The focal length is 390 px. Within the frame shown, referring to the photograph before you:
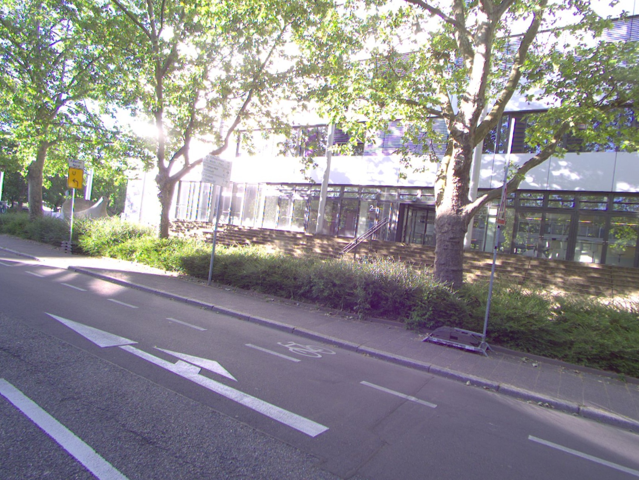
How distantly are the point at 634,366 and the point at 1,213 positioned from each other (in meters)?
29.4

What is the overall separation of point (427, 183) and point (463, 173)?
13.4m

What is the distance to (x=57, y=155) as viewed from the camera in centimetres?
2097

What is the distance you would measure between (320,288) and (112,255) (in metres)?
9.17

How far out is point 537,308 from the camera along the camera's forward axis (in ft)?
25.4

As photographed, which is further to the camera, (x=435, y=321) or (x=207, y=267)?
(x=207, y=267)

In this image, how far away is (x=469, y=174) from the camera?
8.66 m

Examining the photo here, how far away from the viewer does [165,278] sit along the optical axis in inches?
467

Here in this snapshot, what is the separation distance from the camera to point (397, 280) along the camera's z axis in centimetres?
885

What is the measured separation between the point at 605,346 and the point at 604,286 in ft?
24.2

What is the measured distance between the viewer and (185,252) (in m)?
12.8

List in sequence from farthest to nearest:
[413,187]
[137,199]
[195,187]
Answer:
1. [137,199]
2. [195,187]
3. [413,187]

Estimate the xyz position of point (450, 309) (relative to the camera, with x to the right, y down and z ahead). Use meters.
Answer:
(2.66, 1.35, 7.89)

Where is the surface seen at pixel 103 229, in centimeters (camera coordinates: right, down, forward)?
(-842, -40, 1558)

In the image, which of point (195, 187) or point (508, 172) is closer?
point (508, 172)

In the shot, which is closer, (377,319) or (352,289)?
(377,319)

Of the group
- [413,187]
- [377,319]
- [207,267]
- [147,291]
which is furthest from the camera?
[413,187]

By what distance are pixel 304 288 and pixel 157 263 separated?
577 centimetres

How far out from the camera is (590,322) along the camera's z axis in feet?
23.4

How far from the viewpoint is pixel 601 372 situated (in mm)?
6401

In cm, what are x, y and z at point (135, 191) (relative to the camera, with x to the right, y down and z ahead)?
(-1682, -420, 3646)

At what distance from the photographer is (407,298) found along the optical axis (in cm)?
836

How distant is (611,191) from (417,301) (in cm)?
1419
